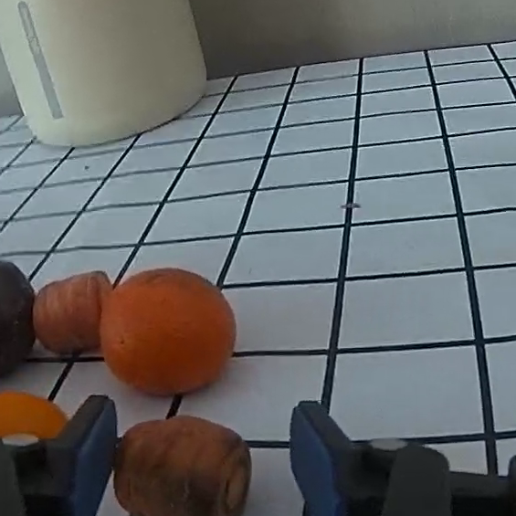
Which of the image's two halves, left or right, should you print if you want the orange at (167,328) in the print? -> left
Drag the orange at (167,328) horizontally toward the nearest side edge of the frame. Which of its sides is at the front, left or right? -> left
